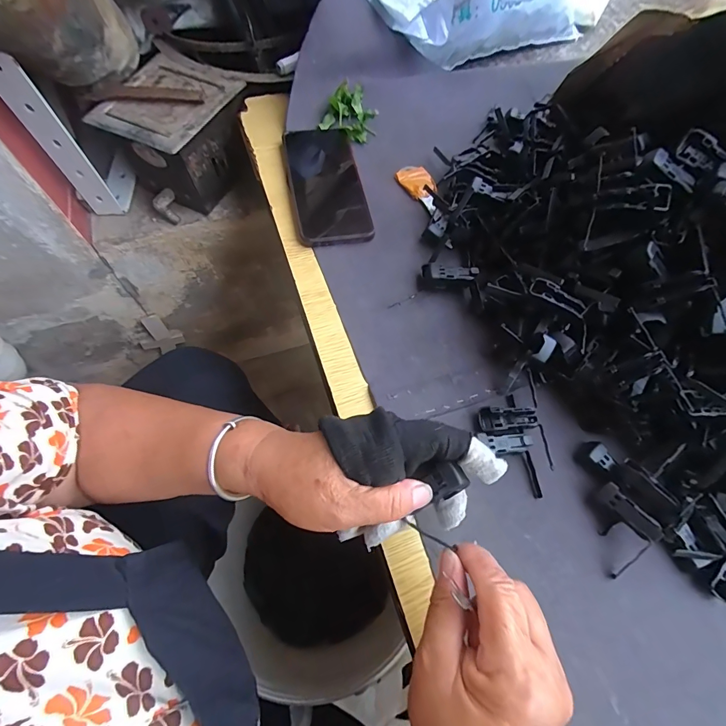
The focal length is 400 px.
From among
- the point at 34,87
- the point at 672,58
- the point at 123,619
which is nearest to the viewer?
the point at 123,619

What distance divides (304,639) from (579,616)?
48.1cm

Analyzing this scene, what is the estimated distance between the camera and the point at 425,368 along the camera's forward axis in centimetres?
35.5

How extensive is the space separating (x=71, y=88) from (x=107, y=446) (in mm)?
422

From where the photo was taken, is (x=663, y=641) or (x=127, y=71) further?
(x=127, y=71)

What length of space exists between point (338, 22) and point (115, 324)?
53.5 cm

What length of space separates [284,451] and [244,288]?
1.628 ft

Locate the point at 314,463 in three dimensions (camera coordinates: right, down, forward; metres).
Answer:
(-0.028, 0.058, 0.228)

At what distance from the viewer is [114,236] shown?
51.8 centimetres

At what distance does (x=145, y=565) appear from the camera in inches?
10.07

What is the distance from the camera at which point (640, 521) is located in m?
0.288

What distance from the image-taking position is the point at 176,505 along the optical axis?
1.202 feet

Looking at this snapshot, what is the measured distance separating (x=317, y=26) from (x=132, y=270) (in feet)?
1.274

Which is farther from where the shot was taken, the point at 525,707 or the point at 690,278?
the point at 690,278

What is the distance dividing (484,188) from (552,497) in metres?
0.298

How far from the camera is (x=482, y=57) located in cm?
67.5

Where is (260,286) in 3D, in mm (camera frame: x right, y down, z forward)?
(-177, -132, 687)

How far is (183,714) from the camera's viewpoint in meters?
0.229

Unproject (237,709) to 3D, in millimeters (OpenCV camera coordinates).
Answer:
(-76, 210, 240)

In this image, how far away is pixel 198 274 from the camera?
2.011 feet

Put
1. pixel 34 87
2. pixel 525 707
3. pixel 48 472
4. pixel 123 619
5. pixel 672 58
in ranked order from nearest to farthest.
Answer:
pixel 525 707 < pixel 123 619 < pixel 48 472 < pixel 672 58 < pixel 34 87

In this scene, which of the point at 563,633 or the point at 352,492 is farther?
the point at 563,633

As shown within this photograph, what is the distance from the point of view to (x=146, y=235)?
0.526m
